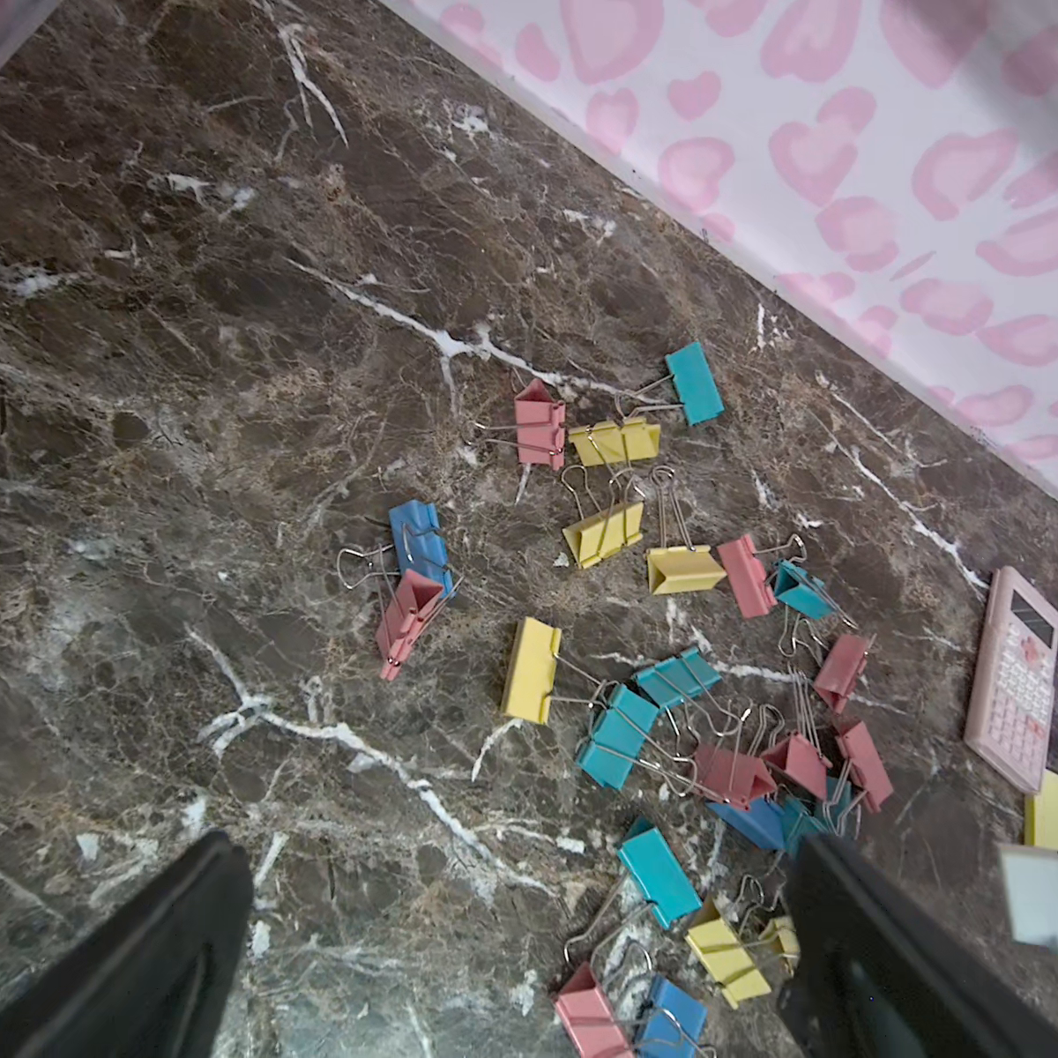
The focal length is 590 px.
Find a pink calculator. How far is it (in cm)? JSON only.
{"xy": [1011, 703], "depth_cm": 48.6}
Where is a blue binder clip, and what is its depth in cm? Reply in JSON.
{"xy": [676, 677], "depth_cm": 37.2}
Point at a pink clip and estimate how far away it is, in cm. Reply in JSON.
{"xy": [418, 600], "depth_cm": 28.5}
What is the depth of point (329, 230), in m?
0.353
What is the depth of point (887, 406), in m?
0.530
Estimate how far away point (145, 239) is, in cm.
31.1
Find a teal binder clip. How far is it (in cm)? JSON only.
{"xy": [647, 853], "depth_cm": 33.9}
